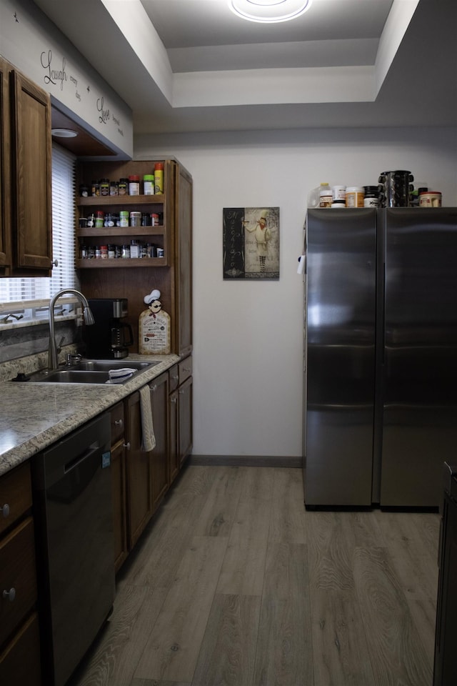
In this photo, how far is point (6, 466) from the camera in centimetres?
143

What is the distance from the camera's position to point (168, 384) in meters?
3.45

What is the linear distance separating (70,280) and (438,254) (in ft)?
7.61

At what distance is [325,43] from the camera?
130 inches

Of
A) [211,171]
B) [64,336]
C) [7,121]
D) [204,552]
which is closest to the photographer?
[7,121]

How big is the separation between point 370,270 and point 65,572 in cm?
239

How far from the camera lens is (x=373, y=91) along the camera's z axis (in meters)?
3.46

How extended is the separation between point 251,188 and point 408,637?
3.09 meters

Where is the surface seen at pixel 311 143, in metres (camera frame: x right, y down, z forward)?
(0.61, -1.47, 4.13)

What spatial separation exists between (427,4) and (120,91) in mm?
1750

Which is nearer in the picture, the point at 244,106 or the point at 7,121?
the point at 7,121

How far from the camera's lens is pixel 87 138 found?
10.4 feet

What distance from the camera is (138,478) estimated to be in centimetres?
279

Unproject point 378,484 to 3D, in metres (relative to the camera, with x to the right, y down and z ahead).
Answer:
(0.93, 0.87, 3.48)

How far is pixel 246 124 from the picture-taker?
3.99 meters

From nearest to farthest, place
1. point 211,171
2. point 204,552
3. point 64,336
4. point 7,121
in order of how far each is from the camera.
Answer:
point 7,121
point 204,552
point 64,336
point 211,171

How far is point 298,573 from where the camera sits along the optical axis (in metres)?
2.69

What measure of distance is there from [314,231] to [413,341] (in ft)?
2.90

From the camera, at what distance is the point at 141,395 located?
2.76 meters

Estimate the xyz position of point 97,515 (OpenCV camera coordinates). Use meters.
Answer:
(-0.48, 0.63, 2.05)

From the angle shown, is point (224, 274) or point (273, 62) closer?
point (273, 62)

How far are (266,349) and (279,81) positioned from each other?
1847 mm

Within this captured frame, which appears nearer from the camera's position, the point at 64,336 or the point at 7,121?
the point at 7,121
